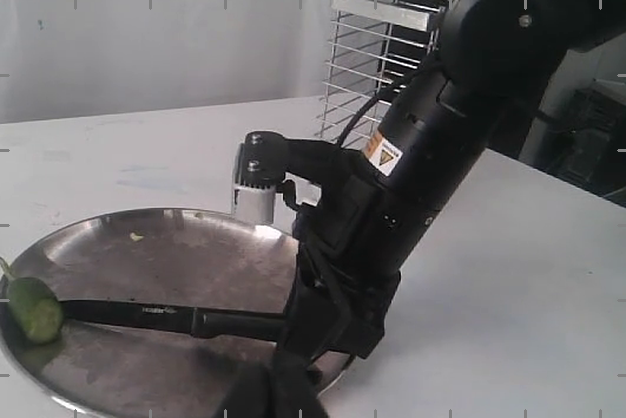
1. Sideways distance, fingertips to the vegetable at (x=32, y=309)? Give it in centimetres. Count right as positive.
-15.4
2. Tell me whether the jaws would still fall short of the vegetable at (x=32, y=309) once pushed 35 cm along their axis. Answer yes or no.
No
